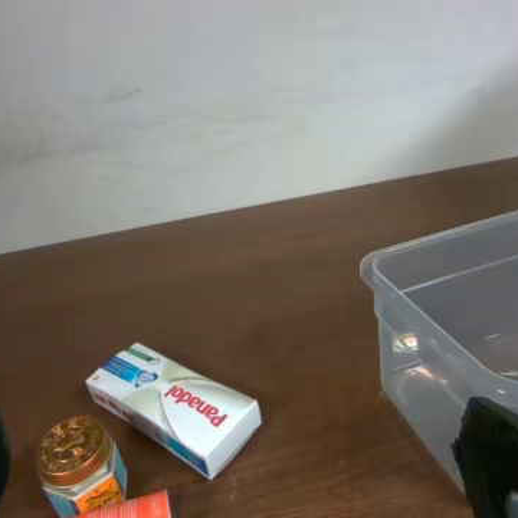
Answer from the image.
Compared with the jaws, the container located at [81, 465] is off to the left.
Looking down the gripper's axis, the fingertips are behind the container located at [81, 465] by 9.7 cm.
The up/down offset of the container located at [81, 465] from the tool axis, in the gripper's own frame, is 12.7 cm down.
